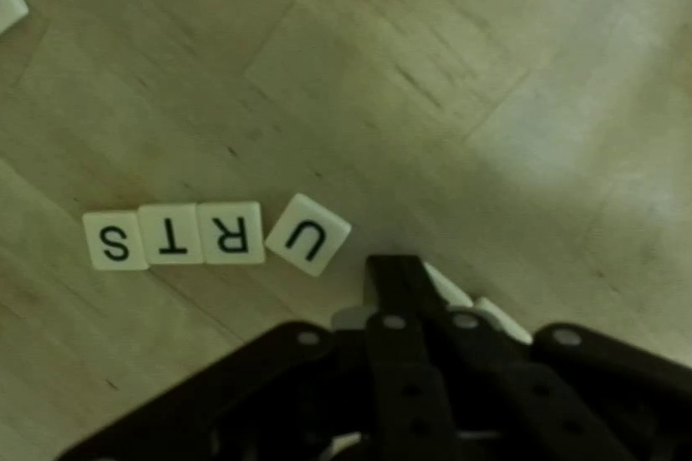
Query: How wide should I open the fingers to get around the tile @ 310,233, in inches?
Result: 0.7 in
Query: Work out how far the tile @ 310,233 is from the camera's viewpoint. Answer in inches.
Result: 6.8 in
